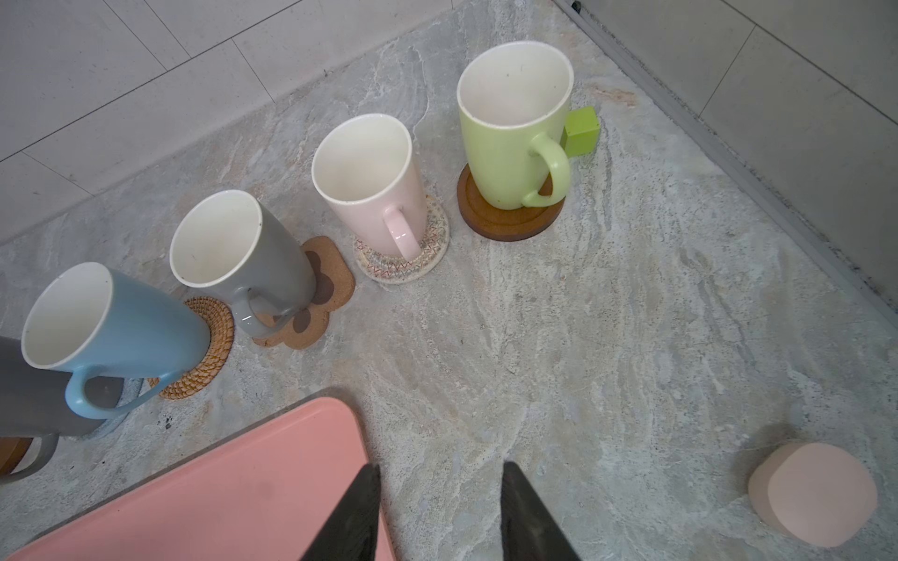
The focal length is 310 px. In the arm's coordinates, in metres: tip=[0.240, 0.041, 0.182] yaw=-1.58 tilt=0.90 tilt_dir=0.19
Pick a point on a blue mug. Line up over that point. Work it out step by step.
Blue mug: at (104, 326)
Spot straight below the gripper: (487, 457)
Offset right in the image ≈ -0.276 m
Offset up in the image ≈ 0.082 m
Image right, in the arm's axes = (cos(yaw), sin(yaw)) = (cos(-1.58), sin(-1.58)) = (-0.009, -1.000)
Image up, in the arm's axes = (-sin(yaw), cos(yaw)) = (1.000, -0.009)
Move = offset right × image right + offset up × image up = -0.276 × (-0.009, -1.000) + 0.082 × (1.000, -0.009) = (0.084, 0.275) m
Goal = tip + move = (0.240, 0.041) + (0.084, 0.275) = (0.324, 0.316) m
Distance to move = √(0.084² + 0.275²) = 0.288 m
Lined up before moving (within 0.02 m)? 0.288 ≥ 0.02, so no
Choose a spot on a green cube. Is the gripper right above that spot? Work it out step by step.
Green cube: at (581, 123)
Spot straight below the gripper: (487, 457)
Offset right in the image ≈ 0.108 m
Offset up in the image ≈ 0.277 m
Image right, in the arm's axes = (cos(yaw), sin(yaw)) = (cos(-1.58), sin(-1.58)) = (-0.009, -1.000)
Image up, in the arm's axes = (-sin(yaw), cos(yaw)) = (1.000, -0.009)
Move = offset right × image right + offset up × image up = 0.108 × (-0.009, -1.000) + 0.277 × (1.000, -0.009) = (0.276, -0.110) m
Goal = tip + move = (0.240, 0.041) + (0.276, -0.110) = (0.516, -0.069) m
Distance to move = √(0.276² + (-0.110)²) = 0.297 m
Lined up (within 0.02 m)? 0.297 ≥ 0.02, so no
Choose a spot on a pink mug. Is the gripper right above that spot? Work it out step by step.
Pink mug: at (366, 176)
Spot straight below the gripper: (487, 457)
Offset right in the image ≈ -0.091 m
Offset up in the image ≈ 0.216 m
Image right, in the arm's axes = (cos(yaw), sin(yaw)) = (cos(-1.58), sin(-1.58)) = (-0.009, -1.000)
Image up, in the arm's axes = (-sin(yaw), cos(yaw)) = (1.000, -0.009)
Move = offset right × image right + offset up × image up = -0.091 × (-0.009, -1.000) + 0.216 × (1.000, -0.009) = (0.217, 0.089) m
Goal = tip + move = (0.240, 0.041) + (0.217, 0.089) = (0.457, 0.130) m
Distance to move = √(0.217² + 0.089²) = 0.235 m
Lined up (within 0.02 m)? 0.235 ≥ 0.02, so no
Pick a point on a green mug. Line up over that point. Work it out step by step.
Green mug: at (516, 84)
Spot straight below the gripper: (487, 457)
Offset right in the image ≈ 0.046 m
Offset up in the image ≈ 0.266 m
Image right, in the arm's axes = (cos(yaw), sin(yaw)) = (cos(-1.58), sin(-1.58)) = (-0.009, -1.000)
Image up, in the arm's axes = (-sin(yaw), cos(yaw)) = (1.000, -0.009)
Move = offset right × image right + offset up × image up = 0.046 × (-0.009, -1.000) + 0.266 × (1.000, -0.009) = (0.266, -0.048) m
Goal = tip + move = (0.240, 0.041) + (0.266, -0.048) = (0.506, -0.007) m
Distance to move = √(0.266² + (-0.048)²) = 0.270 m
Lined up before moving (within 0.02 m)? 0.270 ≥ 0.02, so no
